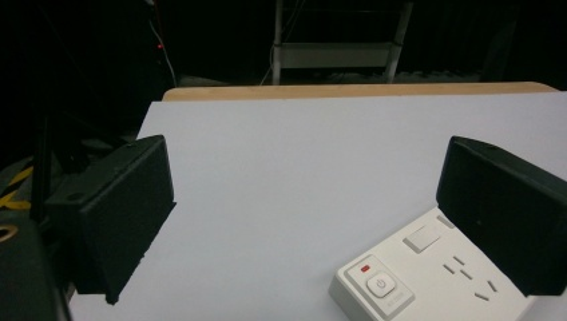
[request] how about the point at (276, 191), is it farther than 50 centimetres from the camera
(yes/no)
[reply] No.
[request] How far away does the point at (205, 277) sit from the point where this was shot? [centimetres] A rough figure will do. Say it as you would aloud.
[reply] Twenty-two centimetres.
[request] I want to know how far the point at (337, 290) is from the camera. [centimetres] A rough figure will do. Say it as you would aloud.
[reply] Twenty centimetres.
[request] What distance is the point at (211, 185) from the camera at? [centimetres] A rough figure will do. Say it as you would aloud.
[reply] Thirty centimetres.
